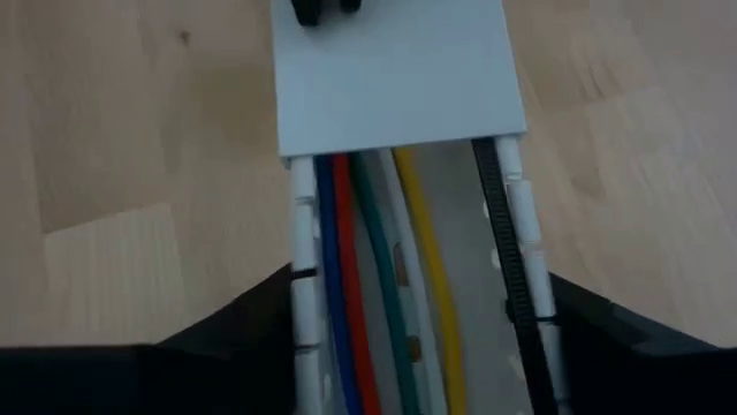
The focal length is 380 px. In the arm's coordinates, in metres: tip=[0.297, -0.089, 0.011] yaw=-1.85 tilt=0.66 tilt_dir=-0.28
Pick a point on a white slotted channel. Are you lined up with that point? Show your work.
White slotted channel: at (302, 232)
Going straight down, the gripper lands at: (409, 273)
Error right in the picture ≈ -0.026 m
Error up in the picture ≈ 0.004 m
Picture right, in the arm's axes = (cos(yaw), sin(yaw)) = (cos(-1.85), sin(-1.85)) = (-0.276, -0.961)
Picture up, in the arm's axes = (-sin(yaw), cos(yaw)) = (0.961, -0.276)
Move = error right · picture right + error up · picture up = -0.026 · (-0.276, -0.961) + 0.004 · (0.961, -0.276) = (0.011, 0.024) m
New position = tip + move = (0.297, -0.089) + (0.011, 0.024) = (0.308, -0.065) m
Length of the move = √(0.011² + 0.024²) = 0.026 m
Lined up (within 0.02 m)? 0.026 ≥ 0.02, so no
